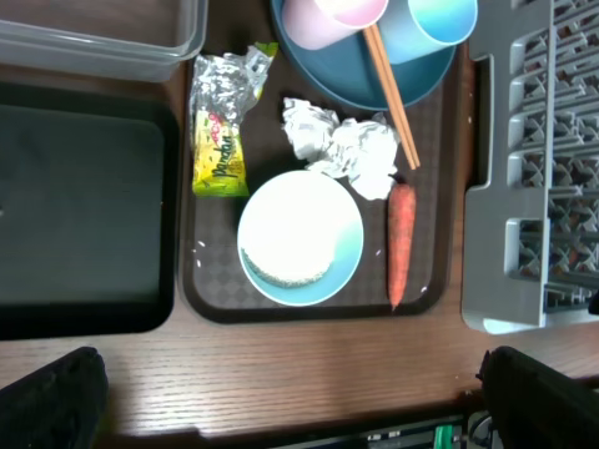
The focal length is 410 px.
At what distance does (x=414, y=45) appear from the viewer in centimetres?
37.8

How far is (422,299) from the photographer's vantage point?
0.465 meters

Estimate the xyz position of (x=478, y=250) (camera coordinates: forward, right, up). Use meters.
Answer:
(0.472, 0.207, -0.030)

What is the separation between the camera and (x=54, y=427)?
3.05 inches

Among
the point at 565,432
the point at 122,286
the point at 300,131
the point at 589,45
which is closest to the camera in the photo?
the point at 565,432

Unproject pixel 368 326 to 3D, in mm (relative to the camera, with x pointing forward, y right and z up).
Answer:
(444, 75, -111)

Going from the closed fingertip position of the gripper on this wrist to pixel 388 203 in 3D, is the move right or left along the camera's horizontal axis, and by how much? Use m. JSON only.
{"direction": "right", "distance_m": 0.098}

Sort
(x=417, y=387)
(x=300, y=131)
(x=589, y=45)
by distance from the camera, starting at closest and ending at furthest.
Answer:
(x=300, y=131)
(x=417, y=387)
(x=589, y=45)

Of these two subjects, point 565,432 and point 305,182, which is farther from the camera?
point 305,182

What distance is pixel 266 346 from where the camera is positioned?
15.78 inches

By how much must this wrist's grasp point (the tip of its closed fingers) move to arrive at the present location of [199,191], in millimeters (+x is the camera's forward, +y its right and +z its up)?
(251, -83, 62)

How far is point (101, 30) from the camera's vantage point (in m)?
0.335

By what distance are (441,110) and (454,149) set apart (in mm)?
47

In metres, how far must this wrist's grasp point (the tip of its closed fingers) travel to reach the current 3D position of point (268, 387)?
0.335

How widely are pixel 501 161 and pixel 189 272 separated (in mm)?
348

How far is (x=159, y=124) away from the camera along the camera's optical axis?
1.157 feet

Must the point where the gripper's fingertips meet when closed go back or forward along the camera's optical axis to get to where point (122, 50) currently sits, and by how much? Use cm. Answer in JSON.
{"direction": "forward", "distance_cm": 16.3}

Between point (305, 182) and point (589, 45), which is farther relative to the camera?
point (589, 45)

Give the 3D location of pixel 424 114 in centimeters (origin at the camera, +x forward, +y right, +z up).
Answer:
(46.0, 14.1, 12.5)

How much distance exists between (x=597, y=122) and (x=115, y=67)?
587mm

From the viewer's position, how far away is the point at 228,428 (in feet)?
1.276

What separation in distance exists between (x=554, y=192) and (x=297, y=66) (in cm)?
36.6

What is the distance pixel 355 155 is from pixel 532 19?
0.226m

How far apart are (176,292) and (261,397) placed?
13.8 centimetres

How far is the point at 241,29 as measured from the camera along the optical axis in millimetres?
378

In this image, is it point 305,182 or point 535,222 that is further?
point 535,222

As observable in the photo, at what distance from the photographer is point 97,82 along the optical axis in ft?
1.093
